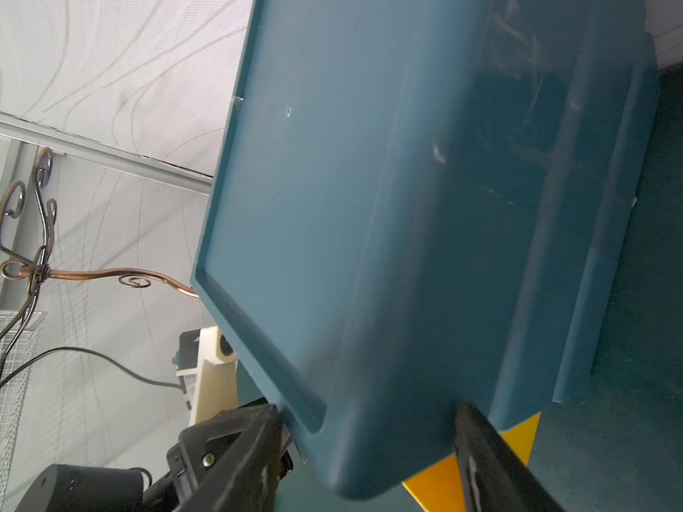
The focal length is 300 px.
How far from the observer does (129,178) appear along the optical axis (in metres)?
0.64

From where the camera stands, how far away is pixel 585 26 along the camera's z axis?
10.0 cm

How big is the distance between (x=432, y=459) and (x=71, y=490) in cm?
24.7

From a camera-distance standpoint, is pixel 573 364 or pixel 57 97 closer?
pixel 573 364

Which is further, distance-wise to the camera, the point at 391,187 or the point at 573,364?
the point at 573,364

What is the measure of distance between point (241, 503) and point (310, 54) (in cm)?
14.4

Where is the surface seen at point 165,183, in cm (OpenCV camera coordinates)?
(-36.5, -14.3, 65.3)

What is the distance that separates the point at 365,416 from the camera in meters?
0.08

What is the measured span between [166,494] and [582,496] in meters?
0.30

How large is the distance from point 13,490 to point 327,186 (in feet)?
2.64

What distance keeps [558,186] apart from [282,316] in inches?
4.53

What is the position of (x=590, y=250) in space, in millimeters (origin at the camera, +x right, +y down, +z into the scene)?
(131, -3, 149)

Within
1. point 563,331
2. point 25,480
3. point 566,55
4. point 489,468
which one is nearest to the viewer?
point 489,468

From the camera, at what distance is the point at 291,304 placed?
0.11 m

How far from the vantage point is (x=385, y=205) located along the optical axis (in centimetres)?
7.6

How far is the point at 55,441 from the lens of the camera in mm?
577

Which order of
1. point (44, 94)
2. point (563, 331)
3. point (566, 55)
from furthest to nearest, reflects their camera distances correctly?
point (44, 94), point (563, 331), point (566, 55)

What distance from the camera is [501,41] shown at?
0.248 ft

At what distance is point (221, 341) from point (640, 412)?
298 mm

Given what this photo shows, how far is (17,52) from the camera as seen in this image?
0.33 metres

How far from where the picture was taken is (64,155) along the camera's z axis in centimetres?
58.1

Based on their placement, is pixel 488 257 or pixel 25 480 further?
pixel 25 480

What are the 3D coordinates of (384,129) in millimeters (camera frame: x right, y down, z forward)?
(12, -33, 82)
